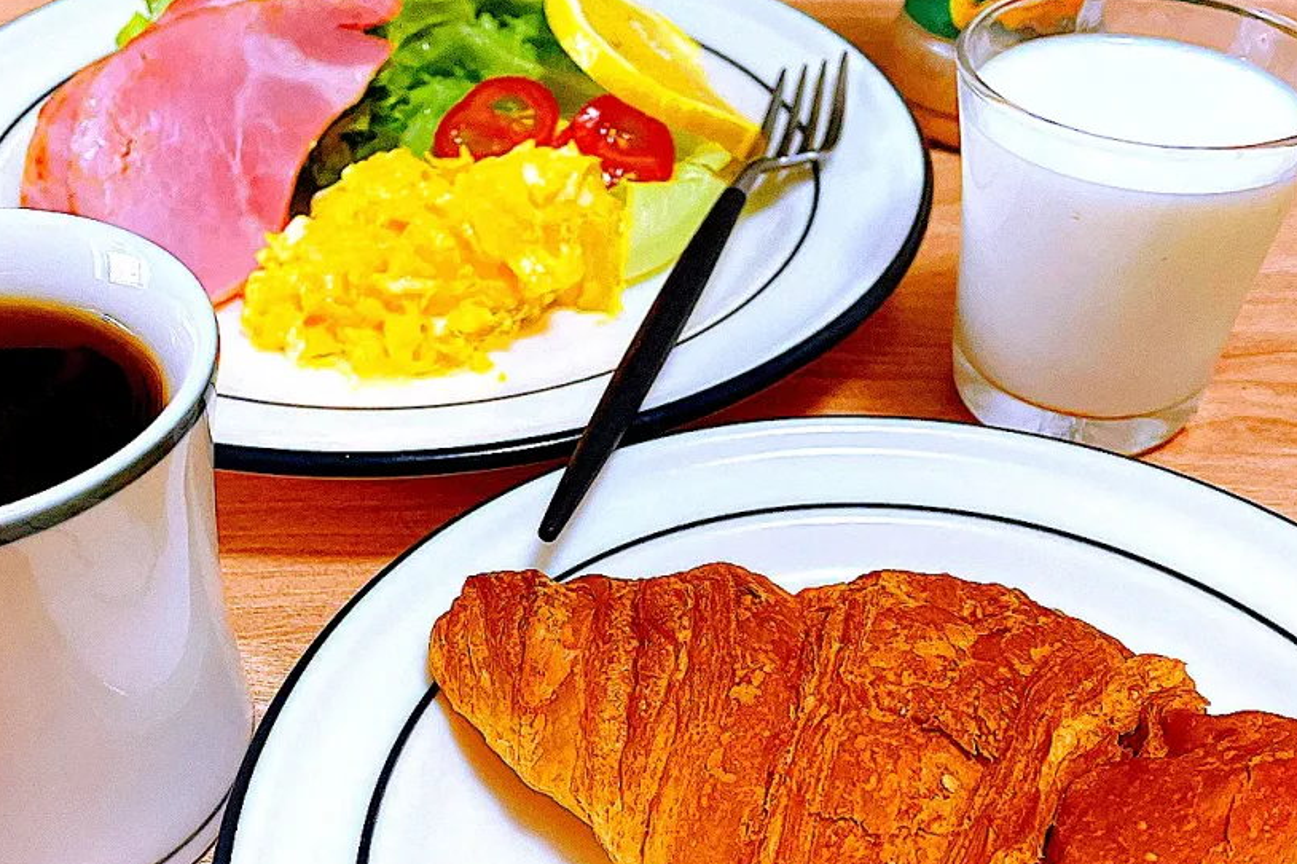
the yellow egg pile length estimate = 7.9 cm
